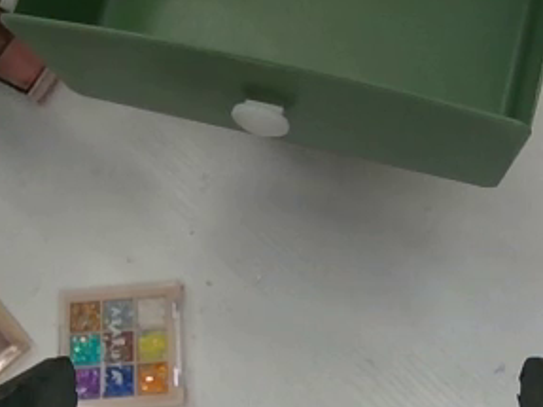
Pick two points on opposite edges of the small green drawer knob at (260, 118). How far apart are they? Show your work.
Actual span ≈ 2.1 cm
Opposite edges: (231, 112), (289, 125)
Span in pixels = √((289 - 231)² + (125 - 112)²) = 59 px
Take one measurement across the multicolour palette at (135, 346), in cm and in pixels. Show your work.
Actual span ≈ 6.8 cm
Opposite edges: (61, 352), (180, 344)
Span in pixels = √((180 - 61)² + (352 - 344)²) = 119 px
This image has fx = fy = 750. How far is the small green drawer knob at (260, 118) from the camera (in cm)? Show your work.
Distance from the camera = focal length × actual span / span in pixels = 750 × 2.1 / 59 = 26.7 cm
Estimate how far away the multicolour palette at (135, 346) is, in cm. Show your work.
Distance from the camera = focal length × actual span / span in pixels = 750 × 6.8 / 119 = 42.9 cm
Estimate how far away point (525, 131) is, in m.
0.231
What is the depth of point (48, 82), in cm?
47.0
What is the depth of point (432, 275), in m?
0.425
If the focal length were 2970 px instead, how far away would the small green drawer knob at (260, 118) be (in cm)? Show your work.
Distance from the camera = focal length × actual span / span in pixels = 2970 × 2.1 / 59 = 105.7 cm
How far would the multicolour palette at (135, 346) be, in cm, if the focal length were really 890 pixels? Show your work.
Distance from the camera = focal length × actual span / span in pixels = 890 × 6.8 / 119 = 50.9 cm
